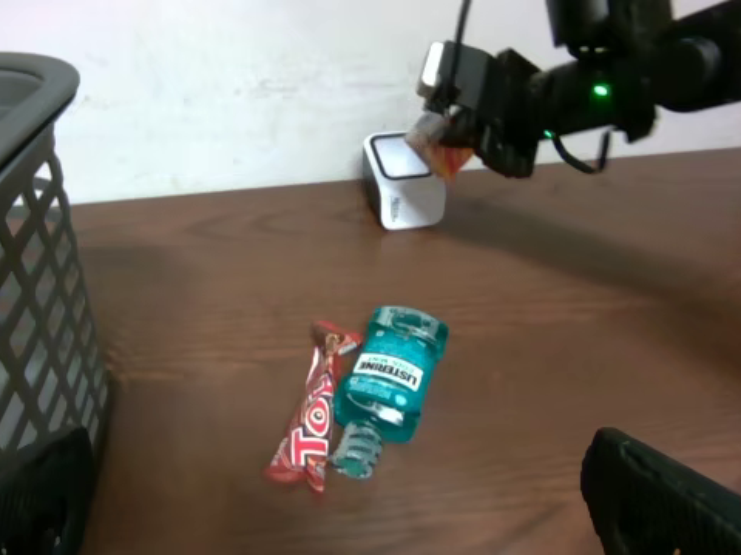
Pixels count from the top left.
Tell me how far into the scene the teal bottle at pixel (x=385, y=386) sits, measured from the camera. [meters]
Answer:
Maybe 0.410m.
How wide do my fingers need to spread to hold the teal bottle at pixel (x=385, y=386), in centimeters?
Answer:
Roughly 6.7cm.
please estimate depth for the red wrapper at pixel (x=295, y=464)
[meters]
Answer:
The depth is 0.377m.
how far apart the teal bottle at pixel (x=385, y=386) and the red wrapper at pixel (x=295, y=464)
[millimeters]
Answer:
Best guess: 94mm.
